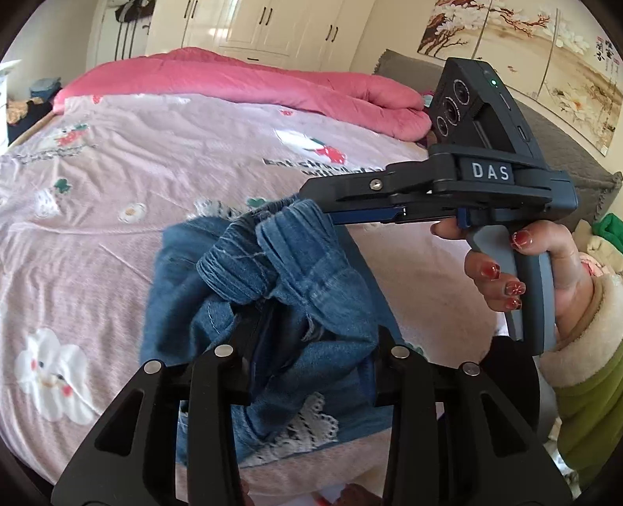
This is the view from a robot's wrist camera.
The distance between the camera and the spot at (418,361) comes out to seventy-one millimetres.
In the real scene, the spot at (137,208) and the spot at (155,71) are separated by six hundred forty millimetres, point to point.
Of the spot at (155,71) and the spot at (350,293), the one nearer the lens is the spot at (350,293).
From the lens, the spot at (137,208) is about two hundred twenty millimetres away.
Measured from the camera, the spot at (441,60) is one thousand three hundred seventeen millimetres away.
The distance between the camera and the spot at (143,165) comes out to two hundred seventy millimetres.
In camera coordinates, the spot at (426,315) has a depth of two hundred twenty-nine millimetres.
